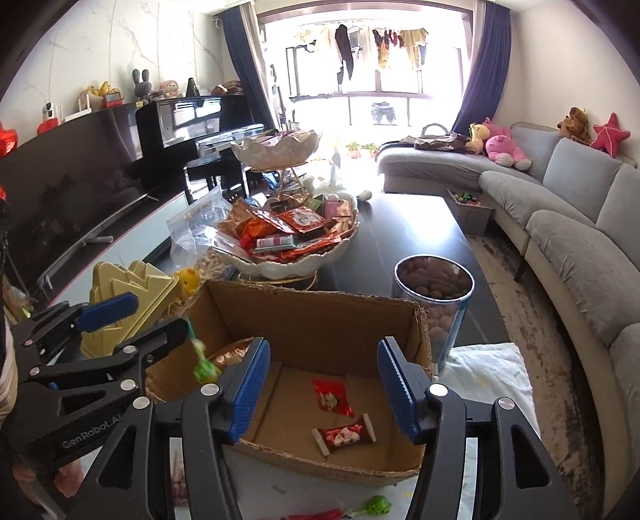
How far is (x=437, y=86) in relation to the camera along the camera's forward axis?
2.436 m

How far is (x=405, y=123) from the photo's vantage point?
3229 millimetres

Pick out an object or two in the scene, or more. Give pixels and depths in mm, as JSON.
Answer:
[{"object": "worktop", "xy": [485, 312], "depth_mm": 381}, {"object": "red-and-white wrapped candy", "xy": [345, 434], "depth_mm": 233}, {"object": "red packet", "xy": [333, 397], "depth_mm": 281}]

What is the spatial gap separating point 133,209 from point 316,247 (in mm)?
1597

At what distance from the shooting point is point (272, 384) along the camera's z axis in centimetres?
30.3

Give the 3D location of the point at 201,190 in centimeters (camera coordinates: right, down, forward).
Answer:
(-97.1, -67.5, 170.9)

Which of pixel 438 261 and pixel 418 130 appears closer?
pixel 438 261

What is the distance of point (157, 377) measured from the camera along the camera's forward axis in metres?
0.178

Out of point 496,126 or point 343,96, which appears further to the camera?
point 343,96

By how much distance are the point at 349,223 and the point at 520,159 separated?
1915 mm

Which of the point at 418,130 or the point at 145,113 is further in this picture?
the point at 418,130

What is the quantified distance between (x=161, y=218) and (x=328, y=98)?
3360mm

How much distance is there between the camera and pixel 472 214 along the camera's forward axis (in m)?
1.295

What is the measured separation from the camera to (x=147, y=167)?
52.73 inches

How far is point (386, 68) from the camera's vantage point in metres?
2.225

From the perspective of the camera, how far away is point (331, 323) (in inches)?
9.63

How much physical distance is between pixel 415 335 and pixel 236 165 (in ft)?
6.459

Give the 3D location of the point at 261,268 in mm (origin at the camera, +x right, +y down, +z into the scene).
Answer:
(-95, -11, 369)
